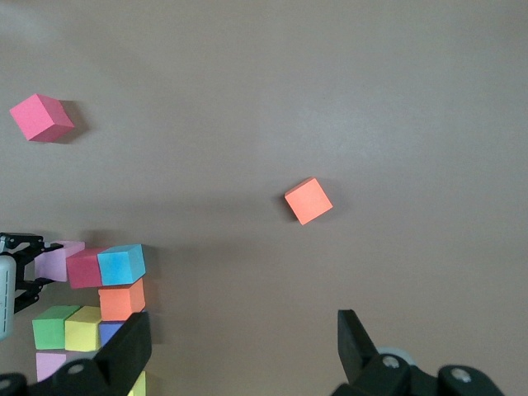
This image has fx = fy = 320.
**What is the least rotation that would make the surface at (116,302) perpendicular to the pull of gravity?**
1°

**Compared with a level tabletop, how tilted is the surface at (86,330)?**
1°

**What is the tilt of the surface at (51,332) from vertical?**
89°

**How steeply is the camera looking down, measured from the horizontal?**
83°

